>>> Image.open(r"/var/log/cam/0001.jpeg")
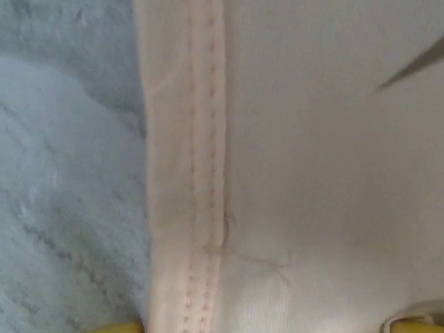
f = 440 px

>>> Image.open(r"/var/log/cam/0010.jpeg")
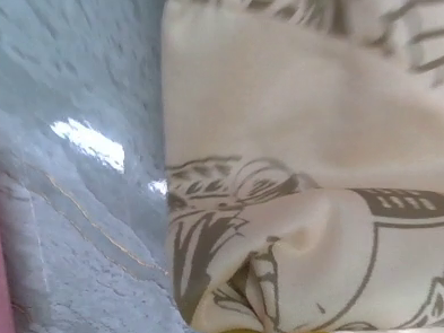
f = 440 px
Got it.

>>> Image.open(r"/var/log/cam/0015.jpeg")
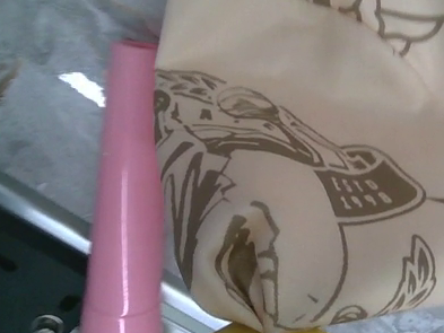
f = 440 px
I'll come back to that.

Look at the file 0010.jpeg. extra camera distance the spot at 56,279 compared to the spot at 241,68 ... 2.2 cm
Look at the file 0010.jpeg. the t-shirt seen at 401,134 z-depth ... 12.7 cm
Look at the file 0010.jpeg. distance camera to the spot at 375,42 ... 12.0 cm
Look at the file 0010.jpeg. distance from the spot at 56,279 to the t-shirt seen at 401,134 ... 11.5 cm
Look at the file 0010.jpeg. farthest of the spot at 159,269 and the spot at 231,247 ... The spot at 159,269
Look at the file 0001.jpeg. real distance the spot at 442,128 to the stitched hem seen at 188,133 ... 4.2 cm
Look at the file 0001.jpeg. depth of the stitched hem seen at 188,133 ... 7.2 cm
